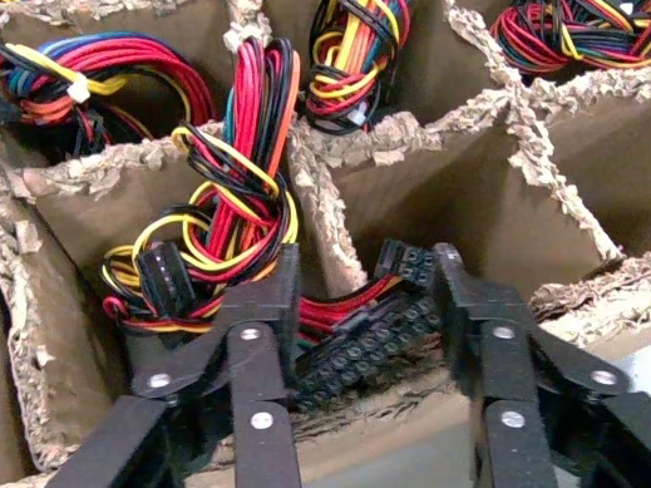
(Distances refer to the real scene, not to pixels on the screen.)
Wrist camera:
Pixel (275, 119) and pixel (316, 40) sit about 96 mm from each other.
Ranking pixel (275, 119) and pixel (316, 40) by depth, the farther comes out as pixel (316, 40).
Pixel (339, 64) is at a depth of 189 mm.
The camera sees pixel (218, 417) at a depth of 104 mm.
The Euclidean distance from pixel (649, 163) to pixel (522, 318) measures 200 mm.
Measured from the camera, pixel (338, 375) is 151 mm away.
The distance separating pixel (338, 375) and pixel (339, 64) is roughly 105 mm.
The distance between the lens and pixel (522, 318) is 117 mm.
